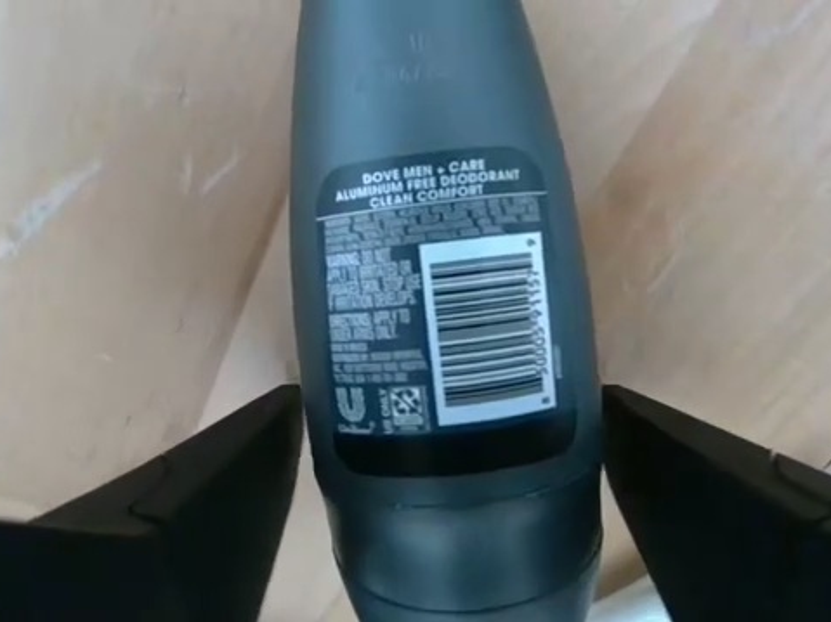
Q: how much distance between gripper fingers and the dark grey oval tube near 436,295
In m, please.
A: 0.049 m.
